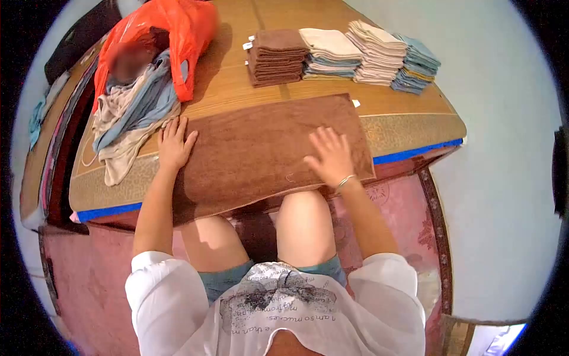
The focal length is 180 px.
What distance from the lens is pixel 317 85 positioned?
0.514m

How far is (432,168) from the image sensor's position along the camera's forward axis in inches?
32.32

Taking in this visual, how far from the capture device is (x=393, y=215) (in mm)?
888

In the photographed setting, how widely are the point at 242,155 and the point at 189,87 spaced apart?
26.5 cm

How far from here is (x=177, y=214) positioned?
1.262ft

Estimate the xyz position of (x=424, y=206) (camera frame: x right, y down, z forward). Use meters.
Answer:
(0.851, 0.214, 0.897)

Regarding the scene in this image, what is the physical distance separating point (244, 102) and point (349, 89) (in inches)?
13.02

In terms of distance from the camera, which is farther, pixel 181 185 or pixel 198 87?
pixel 198 87

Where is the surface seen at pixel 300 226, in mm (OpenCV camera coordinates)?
(29, 132, 437)

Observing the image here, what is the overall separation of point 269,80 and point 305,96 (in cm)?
11.5

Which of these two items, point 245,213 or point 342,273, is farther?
point 245,213

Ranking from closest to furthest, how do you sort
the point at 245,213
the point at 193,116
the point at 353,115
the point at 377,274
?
the point at 377,274 < the point at 193,116 < the point at 353,115 < the point at 245,213

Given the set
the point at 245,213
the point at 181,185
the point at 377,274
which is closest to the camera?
the point at 377,274

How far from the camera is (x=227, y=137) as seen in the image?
0.425 meters

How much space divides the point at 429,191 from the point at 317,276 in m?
0.965

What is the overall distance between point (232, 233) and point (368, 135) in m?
0.462

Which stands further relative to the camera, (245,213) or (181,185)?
(245,213)

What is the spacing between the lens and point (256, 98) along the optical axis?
47.2 centimetres

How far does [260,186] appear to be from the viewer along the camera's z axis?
0.419 metres

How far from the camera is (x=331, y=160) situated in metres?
0.428

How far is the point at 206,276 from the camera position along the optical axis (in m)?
0.363

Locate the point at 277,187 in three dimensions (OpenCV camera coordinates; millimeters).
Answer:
(-28, 35, 431)

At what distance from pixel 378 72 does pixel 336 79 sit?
0.166 m
